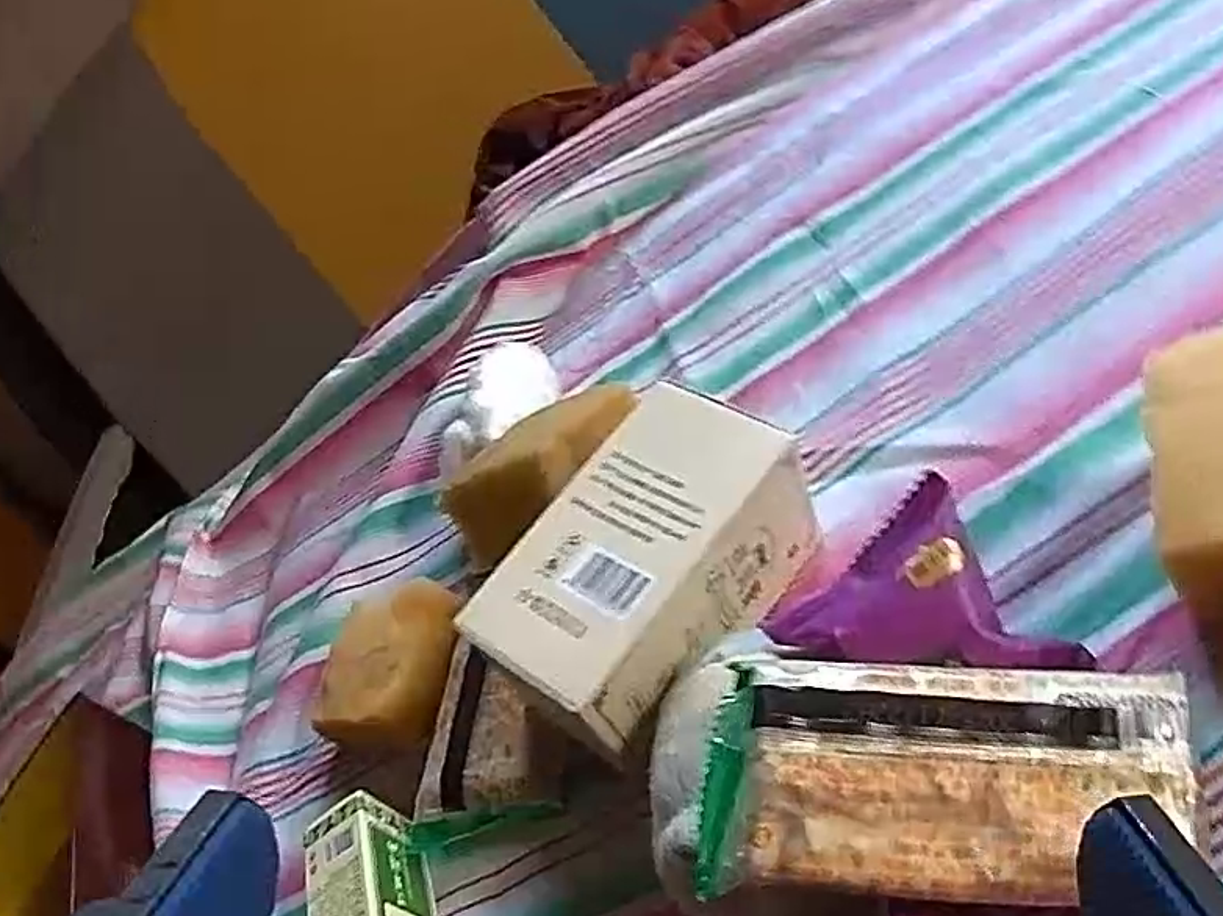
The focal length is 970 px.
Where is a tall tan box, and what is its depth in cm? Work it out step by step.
Position in the image: (684, 525)
Edges: (538, 700), (772, 425)
Size in pixels = sqrt((772 - 538)^2 + (700 - 425)^2) = 361 px
Real size: about 9.9 cm
Distance from the camera = focal length * real size / size in pixels = 970 * 9.9 / 361 = 26.6 cm
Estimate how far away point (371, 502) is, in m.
0.448
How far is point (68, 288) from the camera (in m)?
1.037
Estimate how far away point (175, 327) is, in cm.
106.7
